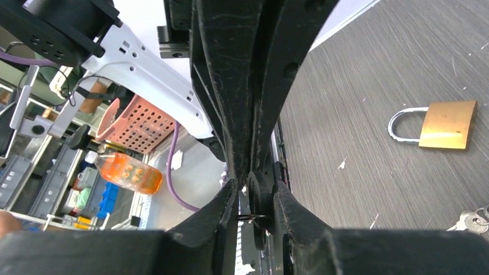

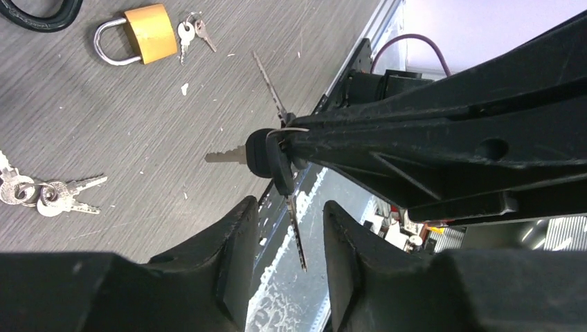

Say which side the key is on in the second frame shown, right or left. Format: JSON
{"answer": "left"}
